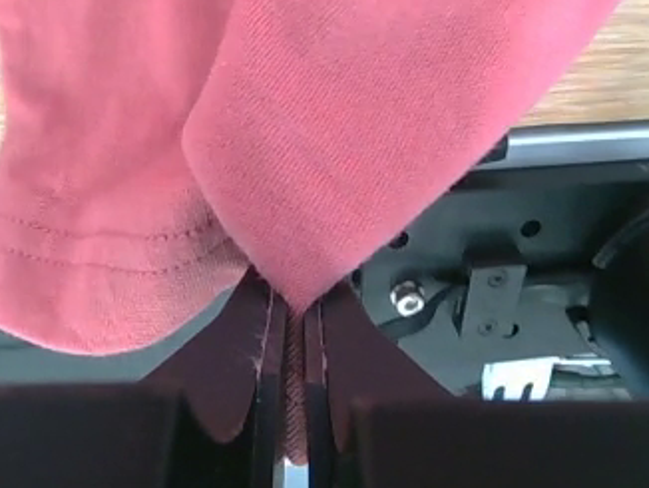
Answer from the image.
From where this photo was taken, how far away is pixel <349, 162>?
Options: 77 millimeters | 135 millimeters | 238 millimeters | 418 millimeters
135 millimeters
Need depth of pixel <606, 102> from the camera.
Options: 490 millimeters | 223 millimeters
223 millimeters
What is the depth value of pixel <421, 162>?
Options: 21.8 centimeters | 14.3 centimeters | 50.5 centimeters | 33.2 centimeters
14.3 centimeters
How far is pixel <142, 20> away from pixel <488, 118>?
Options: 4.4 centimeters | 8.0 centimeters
8.0 centimeters
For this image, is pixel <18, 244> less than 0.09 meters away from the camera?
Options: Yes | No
No
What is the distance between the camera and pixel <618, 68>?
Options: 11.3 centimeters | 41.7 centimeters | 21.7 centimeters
21.7 centimeters
